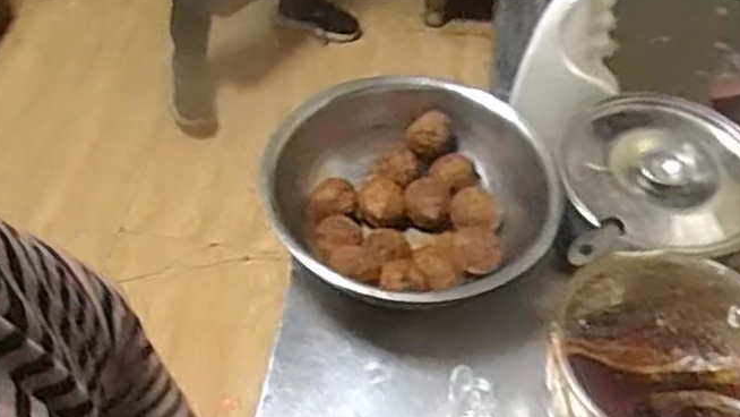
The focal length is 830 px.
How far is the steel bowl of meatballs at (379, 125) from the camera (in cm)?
78.1
